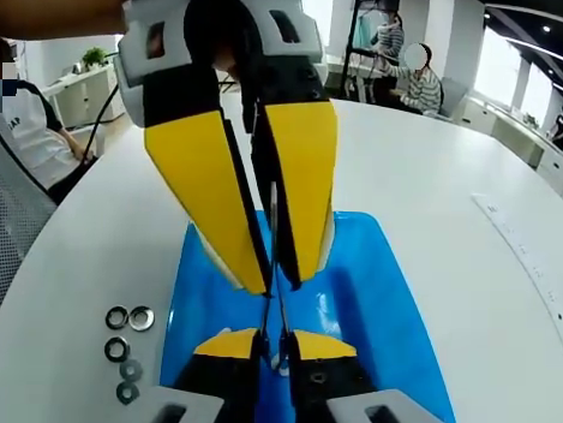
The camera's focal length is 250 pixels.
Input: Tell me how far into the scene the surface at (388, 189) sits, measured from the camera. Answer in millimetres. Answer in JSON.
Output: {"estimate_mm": 300}
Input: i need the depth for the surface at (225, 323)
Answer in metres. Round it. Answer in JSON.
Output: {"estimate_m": 0.15}
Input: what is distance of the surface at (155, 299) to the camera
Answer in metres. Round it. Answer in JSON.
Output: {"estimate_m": 0.16}
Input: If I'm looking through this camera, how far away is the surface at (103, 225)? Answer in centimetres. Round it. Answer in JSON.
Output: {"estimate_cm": 21}
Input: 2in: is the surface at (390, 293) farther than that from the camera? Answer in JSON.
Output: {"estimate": true}
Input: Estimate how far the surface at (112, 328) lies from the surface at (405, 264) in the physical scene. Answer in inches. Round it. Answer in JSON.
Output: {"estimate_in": 9}
